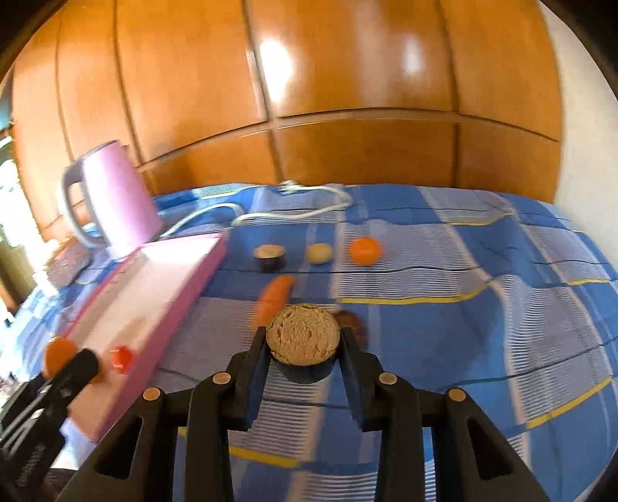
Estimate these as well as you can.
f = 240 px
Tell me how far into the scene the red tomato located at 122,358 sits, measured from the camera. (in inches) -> roughly 6.6in
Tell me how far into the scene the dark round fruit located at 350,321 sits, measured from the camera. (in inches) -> roughly 7.3in
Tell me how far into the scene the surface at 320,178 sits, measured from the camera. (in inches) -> roughly 19.0in
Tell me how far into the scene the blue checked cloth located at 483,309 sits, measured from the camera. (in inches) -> roughly 7.1in
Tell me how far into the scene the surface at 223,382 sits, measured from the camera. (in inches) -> roughly 3.0in
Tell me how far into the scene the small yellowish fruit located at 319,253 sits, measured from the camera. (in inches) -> roughly 11.0in
